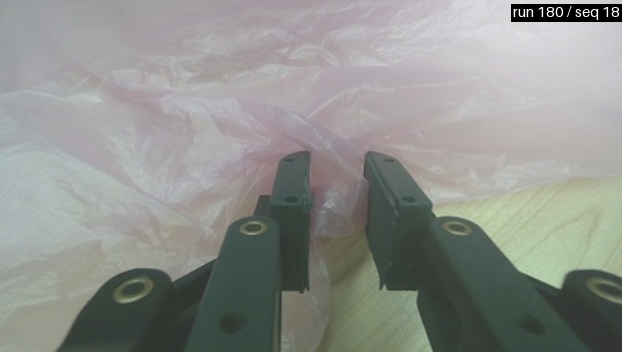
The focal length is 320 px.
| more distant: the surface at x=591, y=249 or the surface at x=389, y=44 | surface at x=389, y=44 |
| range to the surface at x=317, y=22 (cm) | 14.2 |
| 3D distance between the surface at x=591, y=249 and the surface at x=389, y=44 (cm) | 10.5 |
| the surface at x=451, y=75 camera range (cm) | 12.2 |
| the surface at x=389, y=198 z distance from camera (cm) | 7.7 |
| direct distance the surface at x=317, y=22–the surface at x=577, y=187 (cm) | 12.0 |
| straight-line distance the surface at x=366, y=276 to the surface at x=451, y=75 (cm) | 8.2 |
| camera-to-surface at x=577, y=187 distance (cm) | 10.9 |
